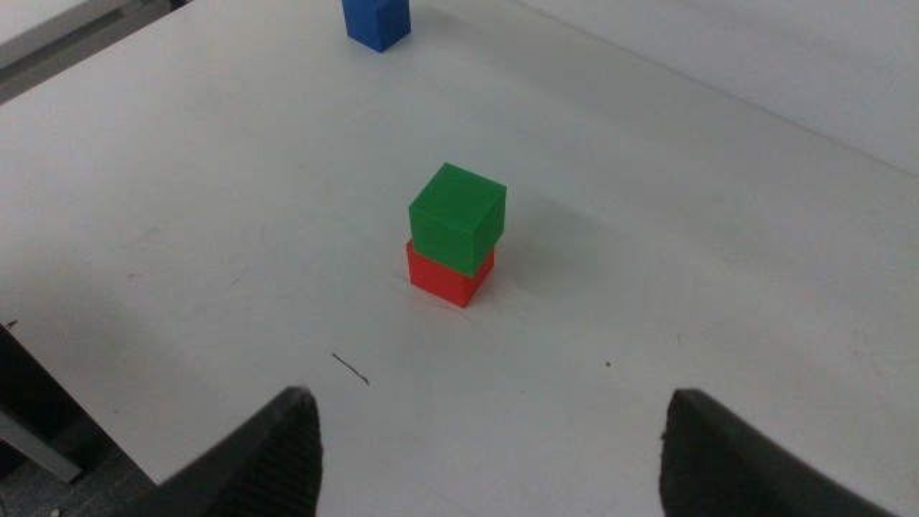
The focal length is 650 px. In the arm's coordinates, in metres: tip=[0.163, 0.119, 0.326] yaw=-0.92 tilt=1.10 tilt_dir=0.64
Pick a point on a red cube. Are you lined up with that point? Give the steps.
Red cube: at (445, 282)
Going straight down, the gripper lands: below the image
Offset right in the image ≈ -0.015 m
Offset up in the image ≈ 0.269 m
Image right, in the arm's axes = (cos(yaw), sin(yaw)) = (cos(-0.92), sin(-0.92)) = (0.606, -0.796)
Image up, in the arm's axes = (-sin(yaw), cos(yaw)) = (0.796, 0.606)
Move = offset right · image right + offset up · image up = -0.015 · (0.606, -0.796) + 0.269 · (0.796, 0.606) = (0.205, 0.175) m
New position = tip + move = (0.163, 0.119) + (0.205, 0.175) = (0.368, 0.294) m
Distance to move = √(0.205² + 0.175²) = 0.270 m
Lined up (within 0.02 m)? 0.270 ≥ 0.02, so no
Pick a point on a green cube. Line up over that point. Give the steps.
Green cube: at (457, 207)
Going straight down, the gripper lands: below the image
Offset right in the image ≈ -0.006 m
Offset up in the image ≈ 0.272 m
Image right, in the arm's axes = (cos(yaw), sin(yaw)) = (cos(-0.92), sin(-0.92)) = (0.606, -0.796)
Image up, in the arm's axes = (-sin(yaw), cos(yaw)) = (0.796, 0.606)
Move = offset right · image right + offset up · image up = -0.006 · (0.606, -0.796) + 0.272 · (0.796, 0.606) = (0.213, 0.170) m
New position = tip + move = (0.163, 0.119) + (0.213, 0.170) = (0.376, 0.289) m
Distance to move = √(0.213² + 0.170²) = 0.273 m
Lined up to begin with (within 0.02 m)? 0.273 ≥ 0.02, so no
